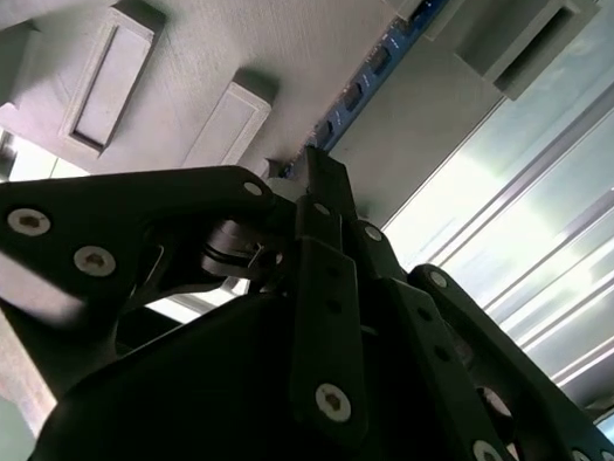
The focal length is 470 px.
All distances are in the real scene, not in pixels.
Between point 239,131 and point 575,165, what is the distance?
14.4 cm

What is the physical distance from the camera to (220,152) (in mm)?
180

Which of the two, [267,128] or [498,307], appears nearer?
[267,128]

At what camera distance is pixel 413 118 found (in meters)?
0.18

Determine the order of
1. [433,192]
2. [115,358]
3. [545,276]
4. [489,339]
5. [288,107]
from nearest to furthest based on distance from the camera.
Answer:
[115,358], [489,339], [288,107], [433,192], [545,276]

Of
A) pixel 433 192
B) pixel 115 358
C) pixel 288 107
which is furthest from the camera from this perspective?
pixel 433 192

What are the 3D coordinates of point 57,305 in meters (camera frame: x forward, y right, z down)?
(0.068, -0.037, 0.011)

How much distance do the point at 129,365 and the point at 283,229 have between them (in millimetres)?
59

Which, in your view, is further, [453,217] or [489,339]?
[453,217]

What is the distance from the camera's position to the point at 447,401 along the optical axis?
3.00 inches

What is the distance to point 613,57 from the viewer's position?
0.576 feet

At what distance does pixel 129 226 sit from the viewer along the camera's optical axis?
0.276ft

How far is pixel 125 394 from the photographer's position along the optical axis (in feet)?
0.20

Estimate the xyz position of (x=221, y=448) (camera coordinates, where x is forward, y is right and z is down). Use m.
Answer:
(0.061, -0.011, 0.029)

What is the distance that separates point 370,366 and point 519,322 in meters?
0.20

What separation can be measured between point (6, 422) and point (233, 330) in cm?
199.3

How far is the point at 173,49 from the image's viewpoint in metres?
0.17

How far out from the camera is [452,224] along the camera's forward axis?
0.717 ft

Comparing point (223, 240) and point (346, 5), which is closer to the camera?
point (223, 240)

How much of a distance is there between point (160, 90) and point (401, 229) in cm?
12.3

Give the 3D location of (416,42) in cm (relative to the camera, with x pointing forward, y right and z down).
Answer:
(16.7, 4.0, -6.8)

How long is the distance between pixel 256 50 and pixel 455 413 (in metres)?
0.14

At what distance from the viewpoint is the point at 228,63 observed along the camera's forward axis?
169 millimetres
